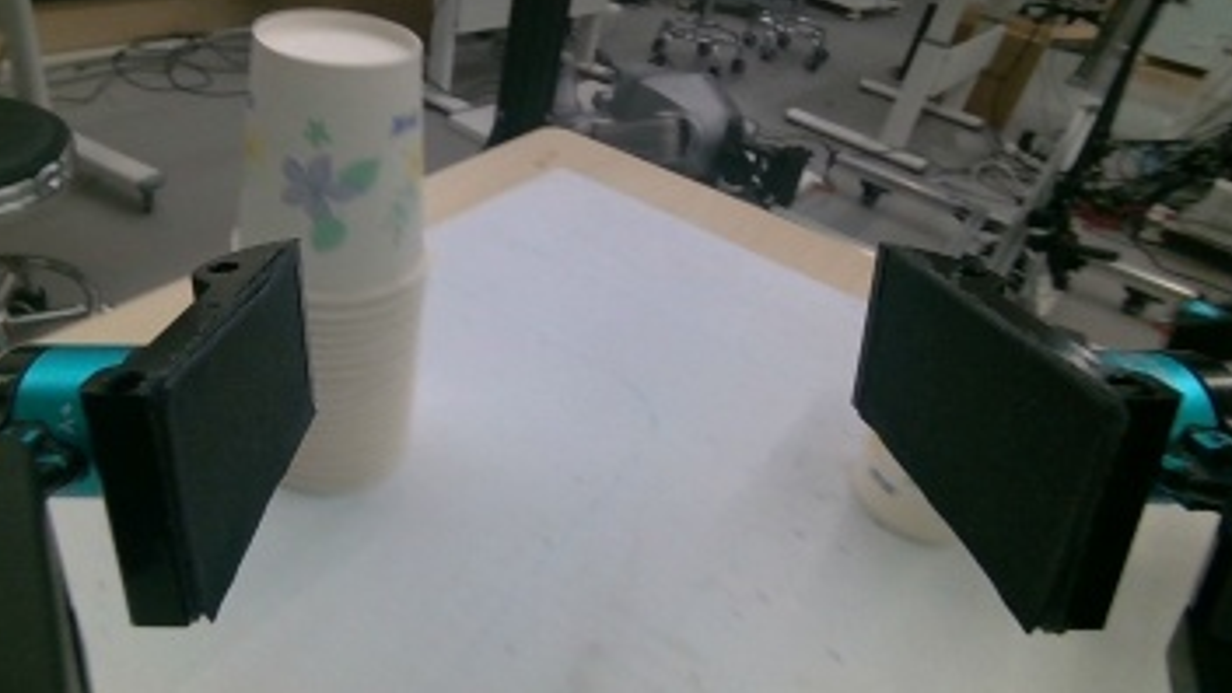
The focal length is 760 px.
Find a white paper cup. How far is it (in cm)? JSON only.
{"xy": [334, 113], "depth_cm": 23.0}
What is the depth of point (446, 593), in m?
0.285
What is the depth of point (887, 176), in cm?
223.5
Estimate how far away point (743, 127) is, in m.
2.008
